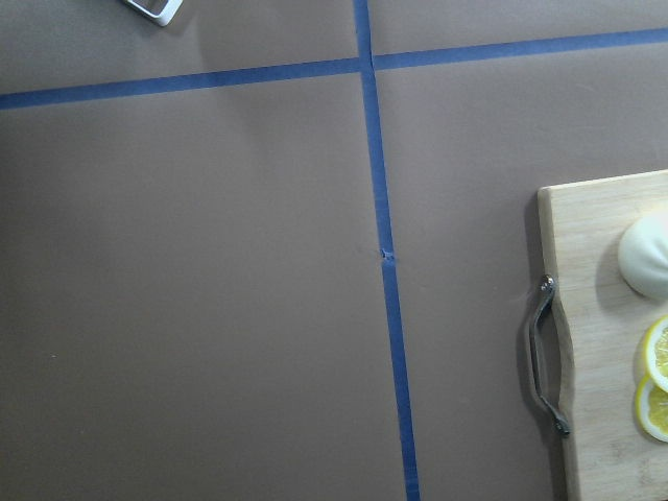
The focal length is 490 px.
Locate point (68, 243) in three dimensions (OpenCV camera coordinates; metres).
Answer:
(-0.179, -0.007, 0.325)

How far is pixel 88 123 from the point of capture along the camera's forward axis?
1.057ft

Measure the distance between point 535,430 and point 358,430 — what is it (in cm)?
12.9

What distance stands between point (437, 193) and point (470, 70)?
0.288 feet

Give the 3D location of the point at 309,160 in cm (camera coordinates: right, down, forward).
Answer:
(-1.7, -6.4, 33.3)

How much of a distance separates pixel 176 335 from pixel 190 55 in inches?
7.44

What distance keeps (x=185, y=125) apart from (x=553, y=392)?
31.8cm

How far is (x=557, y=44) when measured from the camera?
0.339 meters

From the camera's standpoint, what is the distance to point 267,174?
0.331 metres

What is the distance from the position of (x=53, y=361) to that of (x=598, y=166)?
0.402 meters

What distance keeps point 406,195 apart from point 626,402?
0.687 ft

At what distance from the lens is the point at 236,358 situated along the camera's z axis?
1.104 ft

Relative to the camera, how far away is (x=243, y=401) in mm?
338

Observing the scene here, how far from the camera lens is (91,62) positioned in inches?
12.61

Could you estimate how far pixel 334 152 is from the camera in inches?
13.13

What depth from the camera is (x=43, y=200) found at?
323 mm

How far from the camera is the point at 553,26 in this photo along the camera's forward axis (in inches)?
13.30

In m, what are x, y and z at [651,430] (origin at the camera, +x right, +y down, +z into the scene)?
(0.219, 0.122, 0.332)
